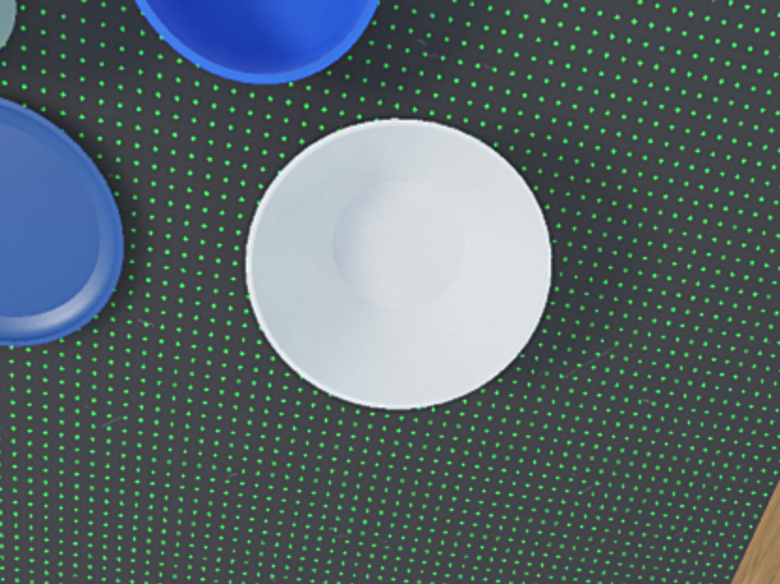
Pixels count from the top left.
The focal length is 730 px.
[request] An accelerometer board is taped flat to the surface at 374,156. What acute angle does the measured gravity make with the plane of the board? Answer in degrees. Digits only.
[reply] 36
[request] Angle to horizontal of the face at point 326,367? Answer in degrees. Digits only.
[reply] 55
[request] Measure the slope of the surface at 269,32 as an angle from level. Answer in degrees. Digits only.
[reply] 0
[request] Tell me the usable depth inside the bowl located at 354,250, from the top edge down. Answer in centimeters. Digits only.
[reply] 4.8
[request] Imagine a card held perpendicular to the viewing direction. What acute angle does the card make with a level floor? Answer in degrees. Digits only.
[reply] 21
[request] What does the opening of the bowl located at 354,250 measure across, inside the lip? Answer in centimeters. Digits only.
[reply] 14.2
